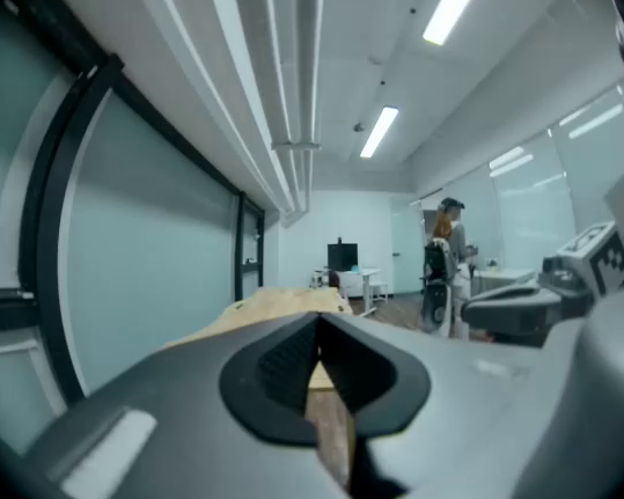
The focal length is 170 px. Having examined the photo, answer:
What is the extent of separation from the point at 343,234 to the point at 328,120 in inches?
77.35

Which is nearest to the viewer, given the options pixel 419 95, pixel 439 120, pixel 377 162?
pixel 419 95

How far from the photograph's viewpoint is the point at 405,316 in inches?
97.97

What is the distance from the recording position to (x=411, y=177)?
343.8 centimetres

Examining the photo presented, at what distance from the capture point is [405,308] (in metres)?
2.778

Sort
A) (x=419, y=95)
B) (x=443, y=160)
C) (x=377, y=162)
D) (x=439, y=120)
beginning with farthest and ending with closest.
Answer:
1. (x=377, y=162)
2. (x=443, y=160)
3. (x=439, y=120)
4. (x=419, y=95)

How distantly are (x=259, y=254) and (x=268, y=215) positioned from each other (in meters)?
0.520

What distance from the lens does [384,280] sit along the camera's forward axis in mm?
3378

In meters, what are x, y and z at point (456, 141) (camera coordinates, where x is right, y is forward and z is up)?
(2.489, 2.117, 1.775)

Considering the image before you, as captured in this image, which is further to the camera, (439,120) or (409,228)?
(409,228)

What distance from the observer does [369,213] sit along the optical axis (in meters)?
3.297

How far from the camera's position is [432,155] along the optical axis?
275.1 centimetres

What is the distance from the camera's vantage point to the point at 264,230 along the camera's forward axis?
226.4cm

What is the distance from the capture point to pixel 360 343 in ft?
0.245

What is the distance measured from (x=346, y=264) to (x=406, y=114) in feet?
8.172

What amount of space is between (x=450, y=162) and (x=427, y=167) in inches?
24.14

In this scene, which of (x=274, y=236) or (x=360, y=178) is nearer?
(x=274, y=236)

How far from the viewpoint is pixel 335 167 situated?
317.5cm

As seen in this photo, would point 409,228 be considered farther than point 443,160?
Yes

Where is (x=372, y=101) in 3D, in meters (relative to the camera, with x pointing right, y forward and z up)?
(0.801, 1.760, 1.942)

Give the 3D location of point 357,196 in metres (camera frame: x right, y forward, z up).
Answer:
(0.887, 3.248, 1.036)

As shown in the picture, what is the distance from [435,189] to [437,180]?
0.181 meters

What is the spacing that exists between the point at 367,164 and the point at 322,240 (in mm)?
1858
